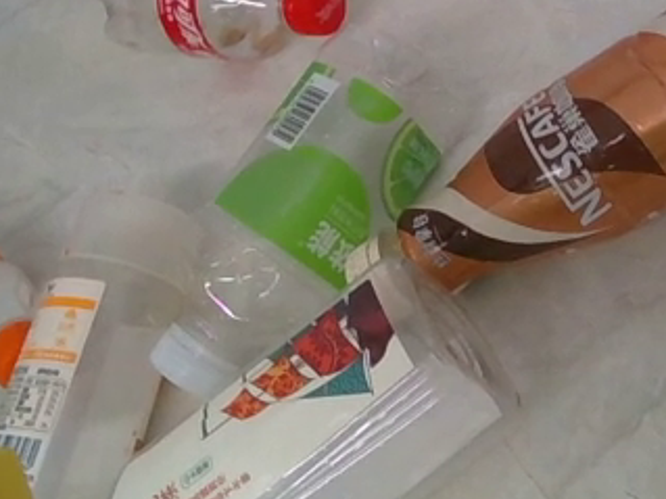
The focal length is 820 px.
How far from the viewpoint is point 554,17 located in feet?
1.16

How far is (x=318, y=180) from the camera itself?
1.025ft

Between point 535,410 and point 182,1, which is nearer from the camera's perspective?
point 535,410

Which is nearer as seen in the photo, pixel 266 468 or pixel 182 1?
pixel 266 468

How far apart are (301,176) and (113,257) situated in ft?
0.32

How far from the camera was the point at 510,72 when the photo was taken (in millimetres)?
355

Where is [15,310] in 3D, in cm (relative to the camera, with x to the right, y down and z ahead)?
(-14.8, 2.7, 40.9)

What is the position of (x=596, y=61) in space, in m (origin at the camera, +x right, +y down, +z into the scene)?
(0.088, -0.063, 0.262)

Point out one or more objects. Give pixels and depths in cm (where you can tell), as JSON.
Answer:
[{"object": "red-label bottle", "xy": [228, 3], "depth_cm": 40.9}, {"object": "large white-label bottle", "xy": [297, 454], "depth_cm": 25.1}, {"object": "clear orange-striped bottle", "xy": [59, 370]}, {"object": "green-label bottle", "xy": [318, 182], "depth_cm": 31.2}, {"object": "copper-brown bottle", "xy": [600, 157], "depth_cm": 25.2}]

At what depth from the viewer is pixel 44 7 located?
62.2cm

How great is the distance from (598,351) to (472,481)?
0.203 feet

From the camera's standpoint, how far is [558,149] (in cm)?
25.8

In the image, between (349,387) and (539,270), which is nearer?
(349,387)

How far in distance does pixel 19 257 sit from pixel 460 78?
0.28 m

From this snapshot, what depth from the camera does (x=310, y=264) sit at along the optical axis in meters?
0.32

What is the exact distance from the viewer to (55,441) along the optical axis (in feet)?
1.08

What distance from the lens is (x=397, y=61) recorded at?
32.7cm

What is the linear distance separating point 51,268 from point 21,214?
60mm
